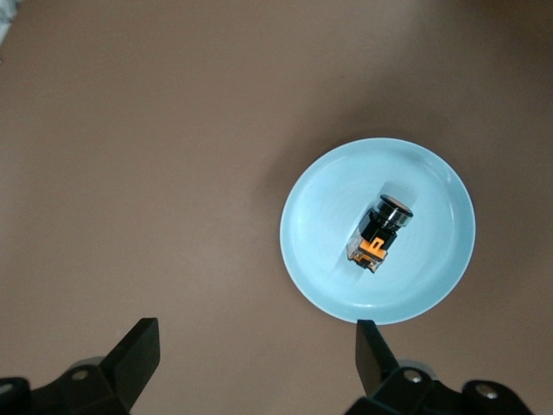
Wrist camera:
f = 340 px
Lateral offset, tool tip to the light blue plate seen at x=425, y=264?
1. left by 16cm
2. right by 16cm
2
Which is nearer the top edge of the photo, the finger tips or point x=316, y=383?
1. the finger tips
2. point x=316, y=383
1
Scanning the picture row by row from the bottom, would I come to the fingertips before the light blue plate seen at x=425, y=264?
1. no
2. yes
2
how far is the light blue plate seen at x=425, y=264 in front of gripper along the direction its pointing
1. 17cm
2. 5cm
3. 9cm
1
